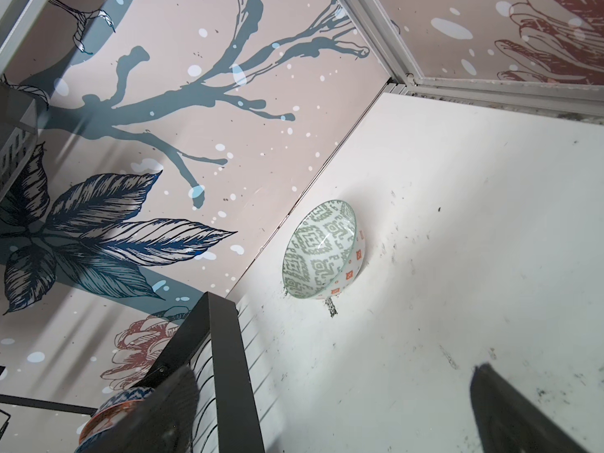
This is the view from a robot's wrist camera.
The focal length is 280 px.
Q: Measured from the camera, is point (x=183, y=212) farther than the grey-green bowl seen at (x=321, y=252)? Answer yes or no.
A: yes
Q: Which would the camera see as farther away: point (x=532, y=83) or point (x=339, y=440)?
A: point (x=532, y=83)
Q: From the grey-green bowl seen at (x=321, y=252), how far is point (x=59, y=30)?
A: ~0.432 m
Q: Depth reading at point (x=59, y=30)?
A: ~0.393 m
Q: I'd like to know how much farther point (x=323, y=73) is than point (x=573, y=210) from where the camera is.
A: ~0.300 m
